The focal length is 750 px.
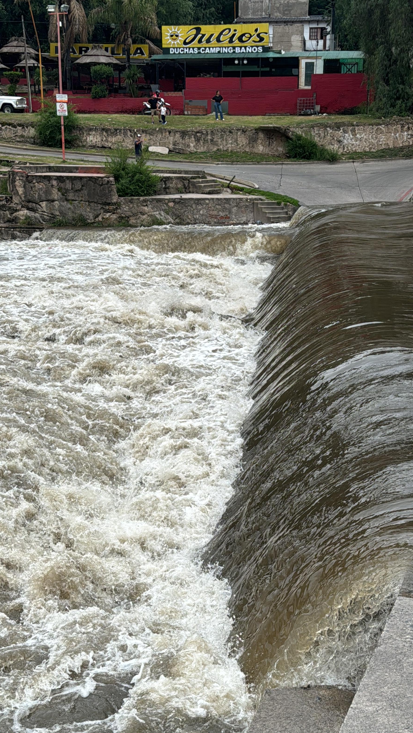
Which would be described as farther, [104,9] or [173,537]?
[104,9]

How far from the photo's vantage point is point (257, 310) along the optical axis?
14459mm

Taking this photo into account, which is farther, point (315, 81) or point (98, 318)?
point (315, 81)

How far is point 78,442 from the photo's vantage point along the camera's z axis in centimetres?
904

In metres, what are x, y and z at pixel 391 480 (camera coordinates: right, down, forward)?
(1.43, 0.88, 5.82)

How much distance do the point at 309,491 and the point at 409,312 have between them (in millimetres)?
4151

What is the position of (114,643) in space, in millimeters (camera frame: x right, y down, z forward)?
(-704, 2134, 5750)

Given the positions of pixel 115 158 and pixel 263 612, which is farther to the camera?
pixel 115 158

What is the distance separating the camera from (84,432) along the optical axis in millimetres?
9326

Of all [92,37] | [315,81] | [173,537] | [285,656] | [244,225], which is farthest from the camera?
[92,37]

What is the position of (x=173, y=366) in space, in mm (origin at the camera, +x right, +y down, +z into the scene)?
(-512, -7, 11719)

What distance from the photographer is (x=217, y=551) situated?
6.98m

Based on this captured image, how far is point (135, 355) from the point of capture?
1213 cm

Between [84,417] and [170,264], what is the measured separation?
8300mm

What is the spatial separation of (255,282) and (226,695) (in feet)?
39.9

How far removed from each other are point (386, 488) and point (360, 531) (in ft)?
1.78

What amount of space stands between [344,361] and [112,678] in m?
4.30

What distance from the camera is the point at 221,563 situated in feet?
22.1

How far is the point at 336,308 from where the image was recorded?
33.4 feet

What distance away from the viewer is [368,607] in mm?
4579

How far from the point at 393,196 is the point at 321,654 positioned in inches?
753

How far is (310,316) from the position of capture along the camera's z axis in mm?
10619

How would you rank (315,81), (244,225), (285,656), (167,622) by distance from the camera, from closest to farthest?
(285,656) < (167,622) < (244,225) < (315,81)
